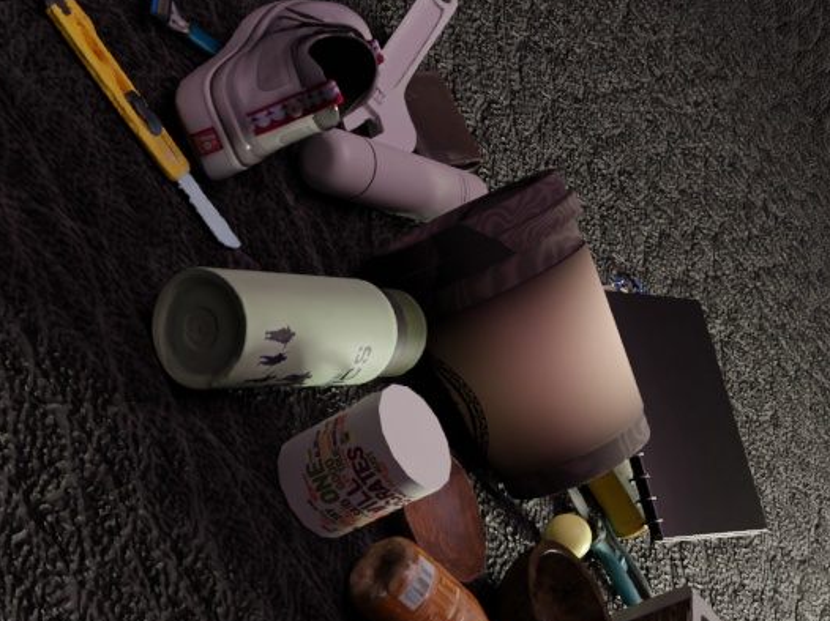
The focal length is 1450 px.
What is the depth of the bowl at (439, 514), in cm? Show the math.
Opposite edges: (412, 502), (481, 574)
True size across the line of sight ≈ 7.5 cm
Size in the image = √((481 - 412)² + (574 - 502)²) = 100 px
Distance = focal length × true size / size in the image = 1450 × 7.5 / 100 = 108.8 cm
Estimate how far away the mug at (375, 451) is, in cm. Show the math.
Opposite edges: (285, 499), (440, 425)
True size across the line of sight ≈ 11.6 cm
Size in the image = √((440 - 285)² + (499 - 425)²) = 172 px
Distance = focal length × true size / size in the image = 1450 × 11.6 / 172 = 97.8 cm
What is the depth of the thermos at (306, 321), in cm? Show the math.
Opposite edges: (151, 328), (427, 328)
True size across the line of sight ≈ 18.8 cm
Size in the image = 427 - 151 = 276 px
Distance = focal length × true size / size in the image = 1450 × 18.8 / 276 = 98.8 cm
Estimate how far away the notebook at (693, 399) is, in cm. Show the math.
Opposite edges: (642, 292), (709, 538)
True size across the line of sight ≈ 23.0 cm
Size in the image = √((709 - 642)² + (538 - 292)²) = 255 px
Distance = focal length × true size / size in the image = 1450 × 23.0 / 255 = 130.8 cm
